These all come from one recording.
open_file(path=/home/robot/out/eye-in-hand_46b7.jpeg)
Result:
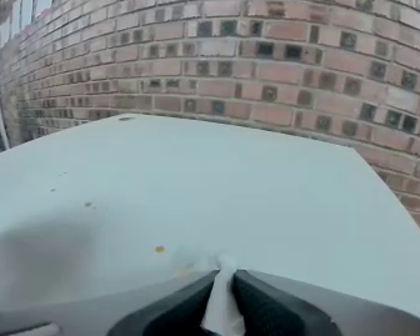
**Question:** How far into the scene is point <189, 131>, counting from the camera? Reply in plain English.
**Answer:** Estimated at 481 millimetres.

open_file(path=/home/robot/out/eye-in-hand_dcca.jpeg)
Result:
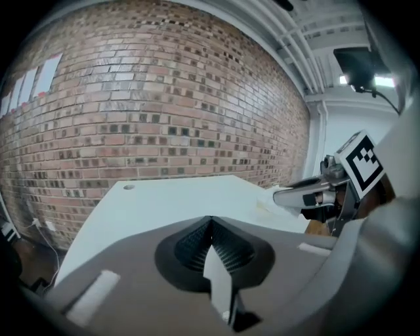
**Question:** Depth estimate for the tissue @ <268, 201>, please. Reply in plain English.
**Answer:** About 177 millimetres from the camera.

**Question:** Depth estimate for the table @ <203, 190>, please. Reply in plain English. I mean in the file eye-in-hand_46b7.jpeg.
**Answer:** 227 millimetres, roughly.

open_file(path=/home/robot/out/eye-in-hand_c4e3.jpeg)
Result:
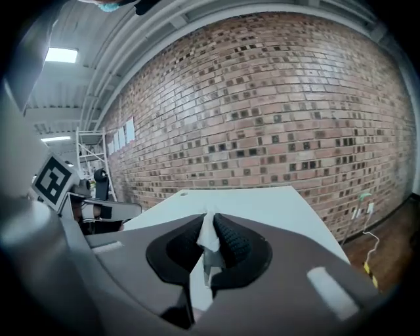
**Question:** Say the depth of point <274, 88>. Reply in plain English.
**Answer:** About 459 millimetres from the camera.

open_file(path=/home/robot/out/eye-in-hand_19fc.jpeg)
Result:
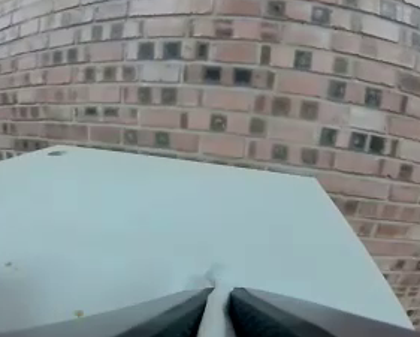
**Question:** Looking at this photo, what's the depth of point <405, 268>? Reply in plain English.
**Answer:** That's 564 millimetres.

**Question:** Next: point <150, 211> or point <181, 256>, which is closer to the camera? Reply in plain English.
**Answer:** Pretty sure it's point <181, 256>.

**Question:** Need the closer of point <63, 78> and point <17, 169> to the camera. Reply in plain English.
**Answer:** The closer one is point <17, 169>.

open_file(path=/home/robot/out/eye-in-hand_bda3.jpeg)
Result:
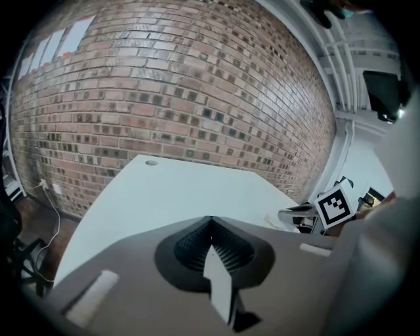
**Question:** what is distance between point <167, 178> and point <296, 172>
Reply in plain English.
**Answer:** Estimated: 1512 millimetres.

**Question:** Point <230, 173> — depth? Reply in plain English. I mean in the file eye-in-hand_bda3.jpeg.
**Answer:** About 582 millimetres.

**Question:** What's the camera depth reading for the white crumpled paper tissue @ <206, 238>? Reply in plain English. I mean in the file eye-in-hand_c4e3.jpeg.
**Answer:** Approximately 80 millimetres.

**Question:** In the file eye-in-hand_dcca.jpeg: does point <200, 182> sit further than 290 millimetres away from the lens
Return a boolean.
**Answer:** True

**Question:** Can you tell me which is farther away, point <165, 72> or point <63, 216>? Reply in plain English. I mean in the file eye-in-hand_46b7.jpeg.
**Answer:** Probably point <165, 72>.

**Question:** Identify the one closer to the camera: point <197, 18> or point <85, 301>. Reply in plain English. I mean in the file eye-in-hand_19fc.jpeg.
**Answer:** Looks like point <85, 301>.

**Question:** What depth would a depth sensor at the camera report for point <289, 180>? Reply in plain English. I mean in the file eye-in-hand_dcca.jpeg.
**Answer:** Somewhere near 1638 millimetres.

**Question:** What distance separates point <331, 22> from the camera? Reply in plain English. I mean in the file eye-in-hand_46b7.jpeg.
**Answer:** Around 369 millimetres.

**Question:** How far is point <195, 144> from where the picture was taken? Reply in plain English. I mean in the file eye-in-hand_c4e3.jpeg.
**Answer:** Approximately 713 millimetres.

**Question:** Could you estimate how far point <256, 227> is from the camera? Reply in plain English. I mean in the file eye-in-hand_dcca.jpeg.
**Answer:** 77 millimetres from the camera.

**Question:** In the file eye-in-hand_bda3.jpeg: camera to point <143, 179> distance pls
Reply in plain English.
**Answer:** Maybe 287 millimetres.

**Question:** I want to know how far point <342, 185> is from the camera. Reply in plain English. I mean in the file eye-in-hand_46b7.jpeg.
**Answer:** I'd say 249 millimetres.

